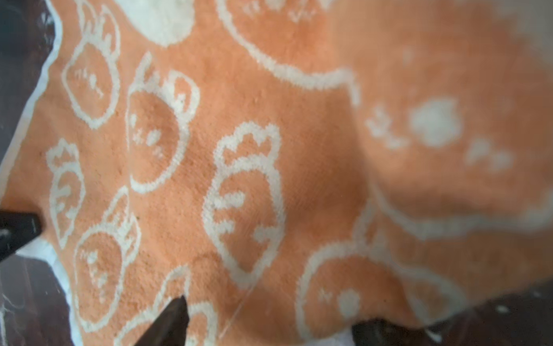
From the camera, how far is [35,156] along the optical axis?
0.570 ft

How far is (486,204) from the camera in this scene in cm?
7.9

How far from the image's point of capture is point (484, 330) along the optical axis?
8.5 cm

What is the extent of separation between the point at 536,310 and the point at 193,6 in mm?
136

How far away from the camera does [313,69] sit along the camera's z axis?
89 mm

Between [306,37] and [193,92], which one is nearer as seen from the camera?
[306,37]

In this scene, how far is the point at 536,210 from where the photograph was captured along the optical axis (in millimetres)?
75

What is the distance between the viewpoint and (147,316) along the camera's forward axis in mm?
139

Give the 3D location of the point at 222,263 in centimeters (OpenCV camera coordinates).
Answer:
(-2.3, 3.6, 11.7)

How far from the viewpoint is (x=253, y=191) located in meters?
0.107

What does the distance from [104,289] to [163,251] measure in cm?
5.3

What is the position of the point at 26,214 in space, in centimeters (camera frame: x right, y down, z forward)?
(-15.7, 2.4, 16.4)

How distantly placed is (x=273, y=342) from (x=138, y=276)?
7.9 cm

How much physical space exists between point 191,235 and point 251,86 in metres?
0.068

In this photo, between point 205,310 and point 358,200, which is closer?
point 358,200

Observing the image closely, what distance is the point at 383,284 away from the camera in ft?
0.306

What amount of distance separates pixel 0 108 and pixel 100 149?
0.453 ft

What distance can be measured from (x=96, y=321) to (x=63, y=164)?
0.298 ft

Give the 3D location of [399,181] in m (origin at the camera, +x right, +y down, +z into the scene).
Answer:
(0.038, 0.002, 0.086)

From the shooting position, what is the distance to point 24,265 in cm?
21.4

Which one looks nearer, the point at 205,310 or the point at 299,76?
the point at 299,76
